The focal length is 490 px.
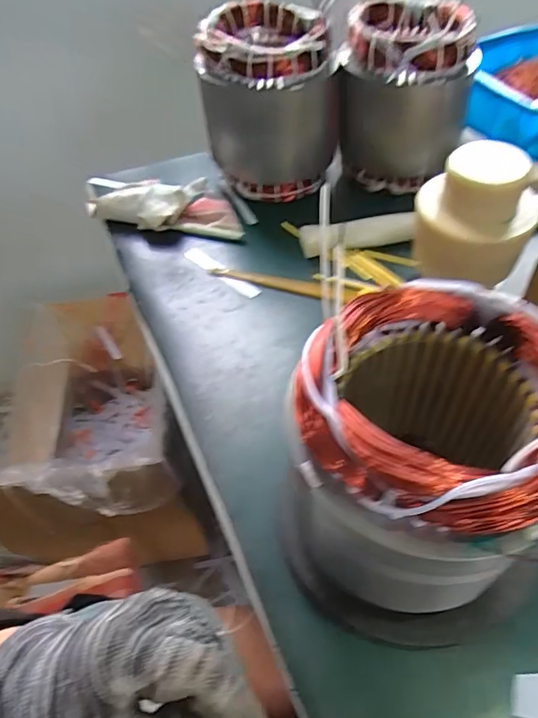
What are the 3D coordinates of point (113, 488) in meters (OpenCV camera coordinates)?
(-0.220, 0.195, 0.721)

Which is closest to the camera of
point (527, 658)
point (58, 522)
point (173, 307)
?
point (527, 658)

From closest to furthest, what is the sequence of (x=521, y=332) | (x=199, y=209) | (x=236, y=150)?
(x=521, y=332), (x=199, y=209), (x=236, y=150)

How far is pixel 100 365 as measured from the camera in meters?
1.073

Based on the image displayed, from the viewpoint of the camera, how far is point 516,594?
0.976 feet

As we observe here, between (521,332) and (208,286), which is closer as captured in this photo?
(521,332)

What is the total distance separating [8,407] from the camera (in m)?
1.294

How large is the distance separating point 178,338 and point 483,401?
30.5 centimetres

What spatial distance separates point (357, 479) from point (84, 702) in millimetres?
151

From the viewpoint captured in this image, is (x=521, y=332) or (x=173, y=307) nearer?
(x=521, y=332)

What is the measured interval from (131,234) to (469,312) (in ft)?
1.468

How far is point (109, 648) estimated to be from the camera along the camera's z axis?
201 millimetres

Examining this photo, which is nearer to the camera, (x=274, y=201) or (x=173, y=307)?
(x=173, y=307)

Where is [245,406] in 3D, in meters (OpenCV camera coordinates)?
(-0.018, 0.047, 0.438)

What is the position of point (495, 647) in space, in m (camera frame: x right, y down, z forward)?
(0.149, 0.191, 0.284)

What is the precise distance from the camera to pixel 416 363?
0.959 ft

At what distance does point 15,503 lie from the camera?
76.5 centimetres

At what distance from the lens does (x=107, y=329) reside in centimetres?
108.9

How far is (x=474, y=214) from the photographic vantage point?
17.48 inches

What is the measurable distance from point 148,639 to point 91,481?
57.4 cm

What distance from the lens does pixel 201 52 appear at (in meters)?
0.533

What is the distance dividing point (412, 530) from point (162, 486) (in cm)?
59.4

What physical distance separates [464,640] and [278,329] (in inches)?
12.31
